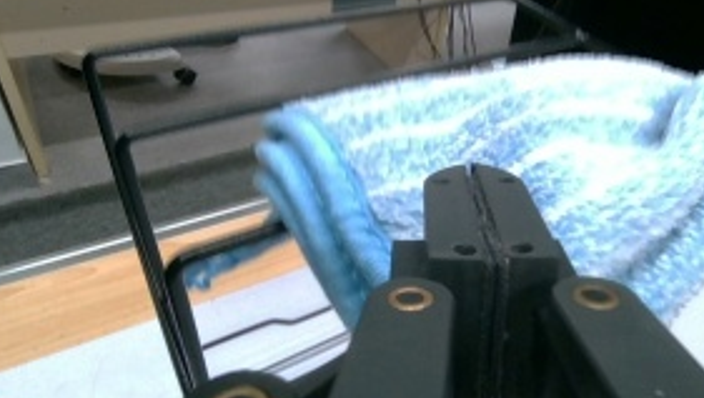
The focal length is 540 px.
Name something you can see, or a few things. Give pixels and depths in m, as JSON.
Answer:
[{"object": "cloth", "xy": [582, 148], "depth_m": 0.115}]

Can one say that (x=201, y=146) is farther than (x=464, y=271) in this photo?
Yes

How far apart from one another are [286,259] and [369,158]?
394mm

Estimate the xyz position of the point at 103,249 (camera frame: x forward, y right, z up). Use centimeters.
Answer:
(126.4, -54.3, -10.9)

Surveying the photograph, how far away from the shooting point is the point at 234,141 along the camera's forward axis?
1.59m

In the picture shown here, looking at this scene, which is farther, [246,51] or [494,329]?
[246,51]

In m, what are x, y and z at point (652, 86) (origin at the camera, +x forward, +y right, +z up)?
(0.128, 0.076, 0.028)

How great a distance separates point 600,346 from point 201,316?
395 mm

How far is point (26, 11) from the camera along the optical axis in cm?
118.7

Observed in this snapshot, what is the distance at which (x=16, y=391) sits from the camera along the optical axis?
1.220 feet

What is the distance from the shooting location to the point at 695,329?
0.44 meters

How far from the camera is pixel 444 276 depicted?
79 millimetres

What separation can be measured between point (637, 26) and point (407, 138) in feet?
5.32

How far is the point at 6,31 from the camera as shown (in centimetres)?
119.1

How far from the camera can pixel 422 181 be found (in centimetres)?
10.9

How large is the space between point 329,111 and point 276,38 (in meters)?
2.06

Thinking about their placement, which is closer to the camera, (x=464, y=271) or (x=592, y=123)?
(x=464, y=271)

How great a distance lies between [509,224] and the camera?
85 millimetres
